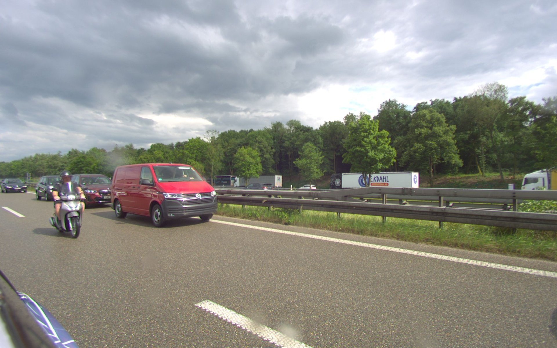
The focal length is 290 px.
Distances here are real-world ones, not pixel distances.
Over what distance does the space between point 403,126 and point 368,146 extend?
3314 centimetres

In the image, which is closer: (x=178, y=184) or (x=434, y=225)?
(x=434, y=225)

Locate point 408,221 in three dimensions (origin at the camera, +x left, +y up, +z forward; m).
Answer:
(-3.31, -1.16, 7.13)

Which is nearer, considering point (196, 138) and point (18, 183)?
point (18, 183)

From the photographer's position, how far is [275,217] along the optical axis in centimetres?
913

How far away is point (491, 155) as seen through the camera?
198ft

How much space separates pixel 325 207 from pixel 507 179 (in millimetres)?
57281

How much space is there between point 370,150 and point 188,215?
32601 millimetres

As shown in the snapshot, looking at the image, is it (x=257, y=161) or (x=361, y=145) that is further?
(x=257, y=161)

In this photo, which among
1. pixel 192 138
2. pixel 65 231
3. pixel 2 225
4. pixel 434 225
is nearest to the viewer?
pixel 434 225

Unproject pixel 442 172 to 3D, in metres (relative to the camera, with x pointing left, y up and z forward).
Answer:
(-42.56, 0.10, 73.03)

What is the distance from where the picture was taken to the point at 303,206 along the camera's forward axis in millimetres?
8674

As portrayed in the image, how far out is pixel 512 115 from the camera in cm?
4835

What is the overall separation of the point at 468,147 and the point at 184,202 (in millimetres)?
64963

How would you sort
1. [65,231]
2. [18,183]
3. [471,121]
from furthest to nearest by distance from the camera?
[471,121]
[18,183]
[65,231]

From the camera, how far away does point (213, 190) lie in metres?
9.23

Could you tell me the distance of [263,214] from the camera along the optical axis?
961 centimetres

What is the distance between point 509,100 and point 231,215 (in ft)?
193

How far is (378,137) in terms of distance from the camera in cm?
3727

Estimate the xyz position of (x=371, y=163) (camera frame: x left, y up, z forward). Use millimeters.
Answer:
(-12513, 1239, 37337)

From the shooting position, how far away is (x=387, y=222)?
289 inches

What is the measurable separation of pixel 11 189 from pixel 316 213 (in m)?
36.0

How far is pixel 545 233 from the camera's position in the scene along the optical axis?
569cm
